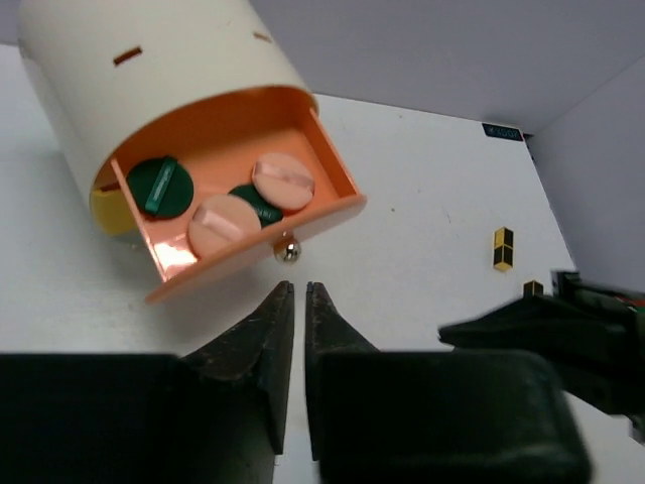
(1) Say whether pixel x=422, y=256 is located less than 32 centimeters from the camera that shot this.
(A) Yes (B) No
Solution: B
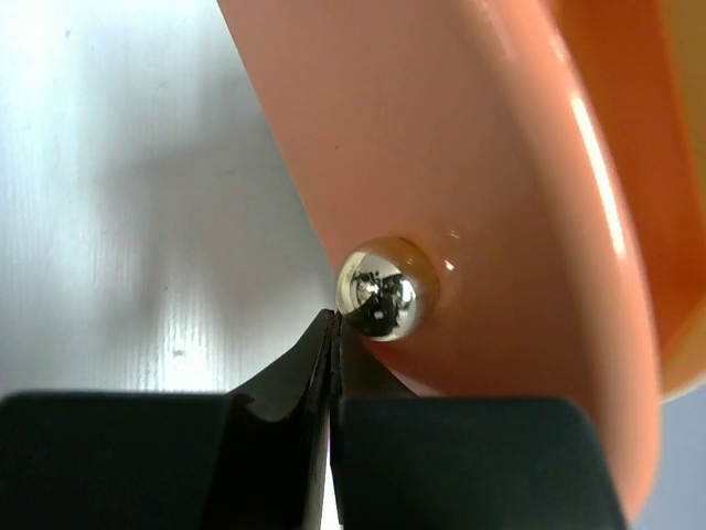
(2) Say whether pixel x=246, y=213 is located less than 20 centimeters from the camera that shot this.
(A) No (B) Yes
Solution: A
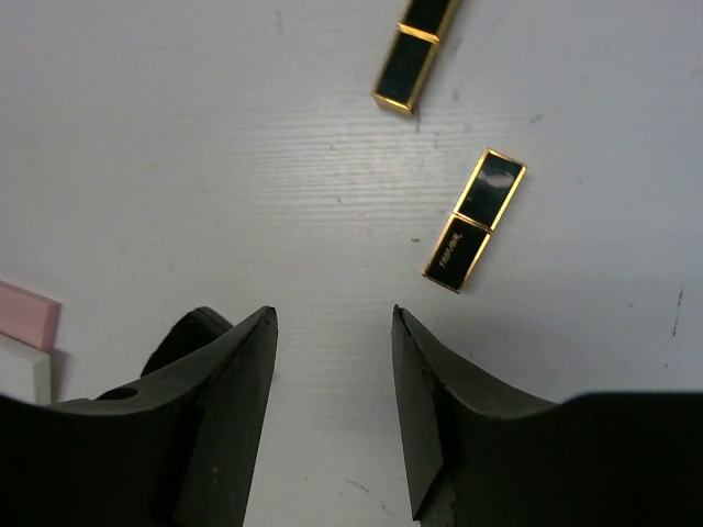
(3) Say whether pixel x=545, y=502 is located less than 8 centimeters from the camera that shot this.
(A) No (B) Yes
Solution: B
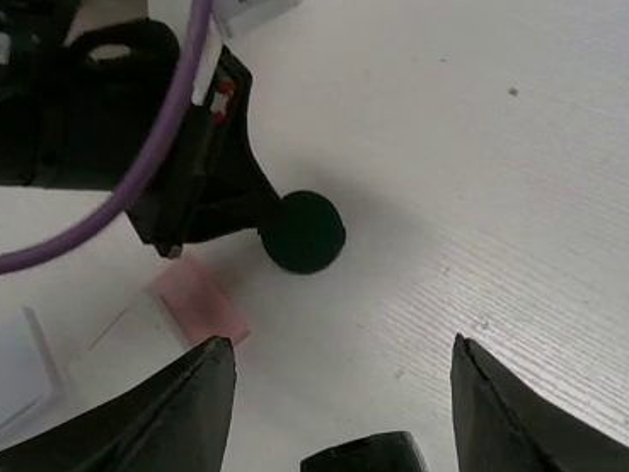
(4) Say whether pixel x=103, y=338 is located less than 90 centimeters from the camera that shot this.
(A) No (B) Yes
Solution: B
